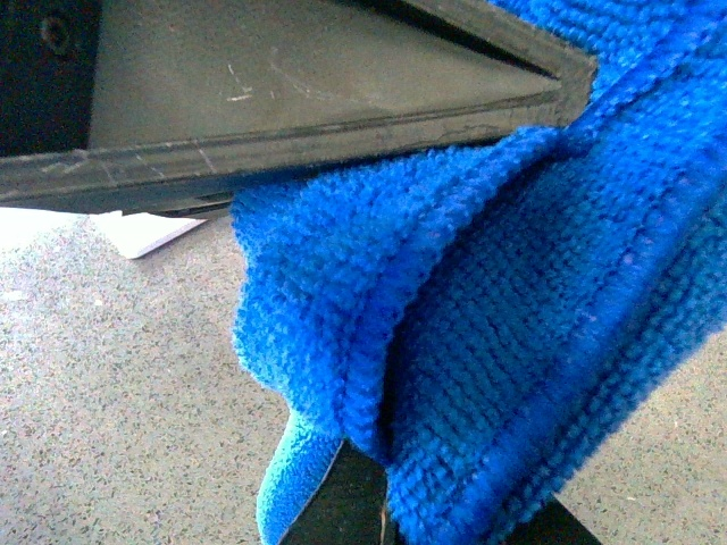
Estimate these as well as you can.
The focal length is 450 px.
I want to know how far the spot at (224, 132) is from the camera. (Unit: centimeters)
6.6 centimeters
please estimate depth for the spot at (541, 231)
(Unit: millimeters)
64 millimeters
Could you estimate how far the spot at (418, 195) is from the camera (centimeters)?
6.1 centimeters
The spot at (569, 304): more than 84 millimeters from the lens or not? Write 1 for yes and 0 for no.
0
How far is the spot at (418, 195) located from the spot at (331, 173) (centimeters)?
1.5 centimeters
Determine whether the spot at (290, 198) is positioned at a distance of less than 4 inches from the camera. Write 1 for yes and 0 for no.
1
